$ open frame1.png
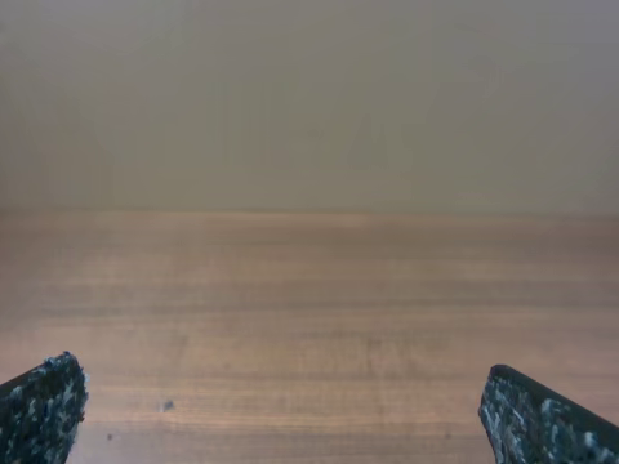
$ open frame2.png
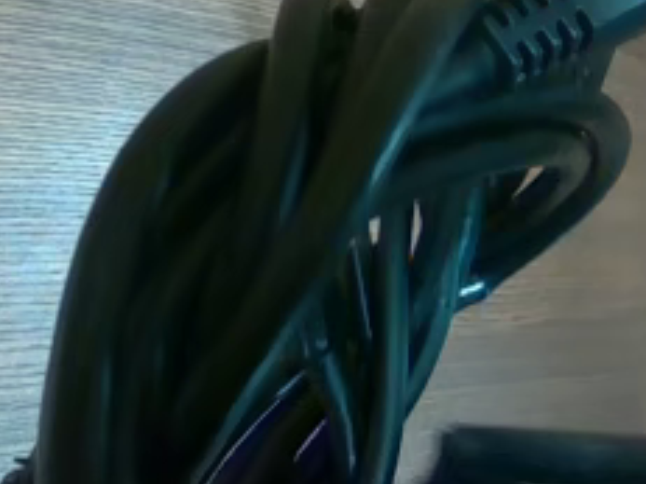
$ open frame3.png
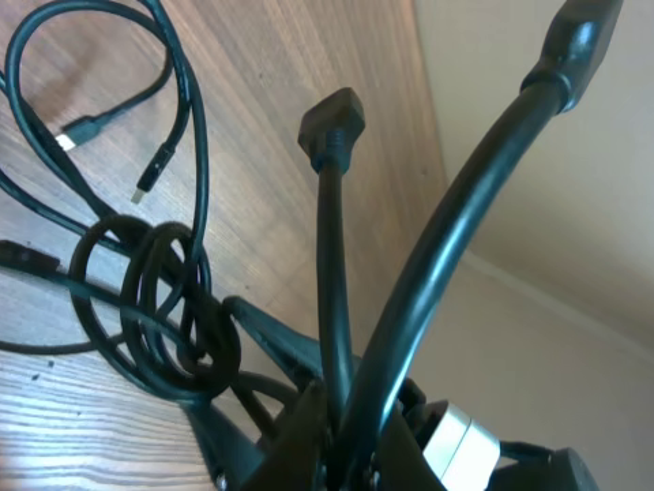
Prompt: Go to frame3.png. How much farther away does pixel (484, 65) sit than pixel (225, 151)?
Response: 0.110 m.

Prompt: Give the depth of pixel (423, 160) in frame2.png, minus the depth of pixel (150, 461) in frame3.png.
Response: -0.421 m.

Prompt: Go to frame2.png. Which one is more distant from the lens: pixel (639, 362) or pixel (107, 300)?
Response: Pixel (639, 362).

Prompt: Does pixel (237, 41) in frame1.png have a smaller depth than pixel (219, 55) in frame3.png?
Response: No.

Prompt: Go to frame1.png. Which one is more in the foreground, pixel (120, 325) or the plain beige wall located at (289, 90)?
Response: Pixel (120, 325).

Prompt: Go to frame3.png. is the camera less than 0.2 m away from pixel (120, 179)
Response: No.

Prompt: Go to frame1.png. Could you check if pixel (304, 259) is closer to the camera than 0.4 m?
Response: No.

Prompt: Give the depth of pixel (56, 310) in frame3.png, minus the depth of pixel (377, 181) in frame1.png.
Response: -0.266 m.

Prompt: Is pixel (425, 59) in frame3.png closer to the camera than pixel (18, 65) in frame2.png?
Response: No.

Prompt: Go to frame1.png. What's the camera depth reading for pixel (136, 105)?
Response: 0.559 m.

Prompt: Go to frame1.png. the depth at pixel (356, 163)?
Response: 0.614 m.

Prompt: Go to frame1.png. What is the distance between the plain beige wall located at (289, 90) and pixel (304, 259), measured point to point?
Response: 0.231 m.

